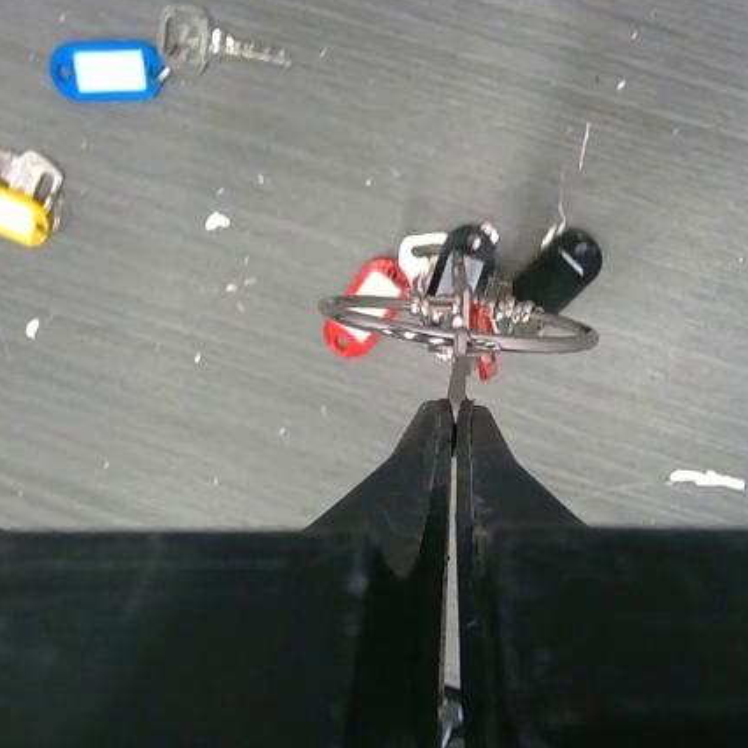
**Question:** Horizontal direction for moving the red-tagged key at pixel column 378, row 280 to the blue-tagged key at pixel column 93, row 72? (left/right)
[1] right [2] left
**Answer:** [2]

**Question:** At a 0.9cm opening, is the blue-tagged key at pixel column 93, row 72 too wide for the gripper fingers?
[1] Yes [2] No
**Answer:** [1]

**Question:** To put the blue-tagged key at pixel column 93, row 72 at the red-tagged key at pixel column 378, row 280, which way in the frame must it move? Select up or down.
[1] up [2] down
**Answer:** [2]

